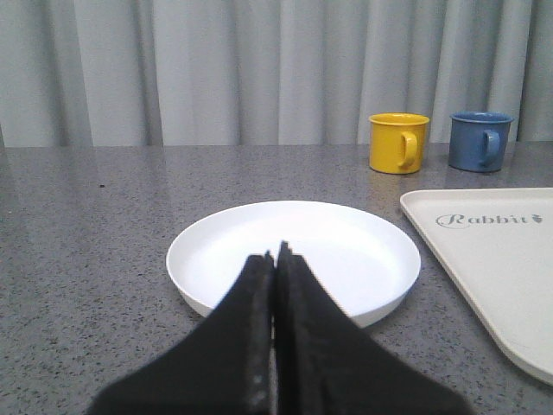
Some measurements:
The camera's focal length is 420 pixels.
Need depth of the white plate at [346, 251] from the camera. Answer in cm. 35.7
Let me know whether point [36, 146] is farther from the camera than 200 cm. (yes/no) No
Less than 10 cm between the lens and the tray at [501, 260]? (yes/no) No
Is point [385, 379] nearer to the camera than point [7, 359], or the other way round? point [385, 379]
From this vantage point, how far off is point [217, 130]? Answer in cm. 72.2
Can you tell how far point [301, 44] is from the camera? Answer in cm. 67.0
